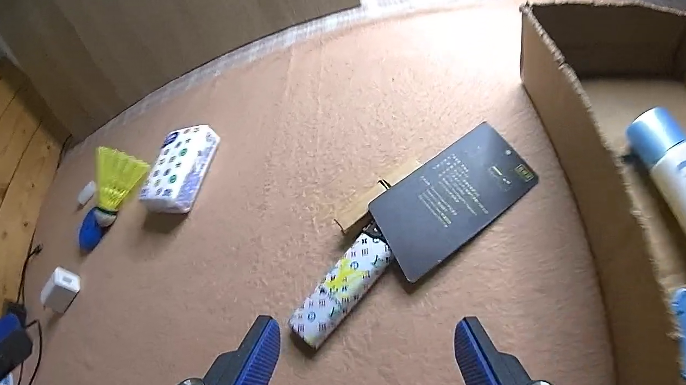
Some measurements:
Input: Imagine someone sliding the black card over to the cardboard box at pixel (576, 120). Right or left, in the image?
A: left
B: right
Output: B
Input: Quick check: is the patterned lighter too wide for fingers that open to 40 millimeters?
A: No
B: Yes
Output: A
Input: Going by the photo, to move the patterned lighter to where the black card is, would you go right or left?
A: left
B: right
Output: B
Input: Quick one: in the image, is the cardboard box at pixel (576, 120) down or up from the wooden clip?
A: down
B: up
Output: B
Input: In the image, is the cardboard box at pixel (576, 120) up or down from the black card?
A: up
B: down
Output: A
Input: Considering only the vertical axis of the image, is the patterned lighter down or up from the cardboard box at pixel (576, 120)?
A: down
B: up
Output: A
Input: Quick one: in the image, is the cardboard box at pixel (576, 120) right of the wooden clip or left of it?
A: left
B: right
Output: B
